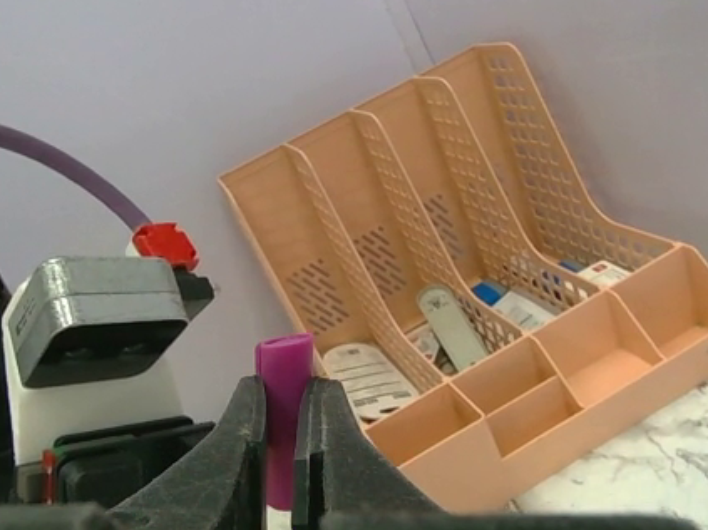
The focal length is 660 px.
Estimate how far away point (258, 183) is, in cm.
70.2
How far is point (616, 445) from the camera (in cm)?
53.3
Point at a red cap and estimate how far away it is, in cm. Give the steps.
Pixel: (161, 239)
Edge pixels: (136, 232), (196, 253)
Size in pixels = sqrt((196 - 136)^2 + (253 - 232)^2) = 64 px
Physical size ≈ 2.2 cm
Depth = focal length * physical size / size in pixels = 660 * 2.2 / 64 = 22.7 cm
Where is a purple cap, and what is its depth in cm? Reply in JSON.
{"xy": [283, 360], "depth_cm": 13.4}
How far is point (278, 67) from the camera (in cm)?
73.6
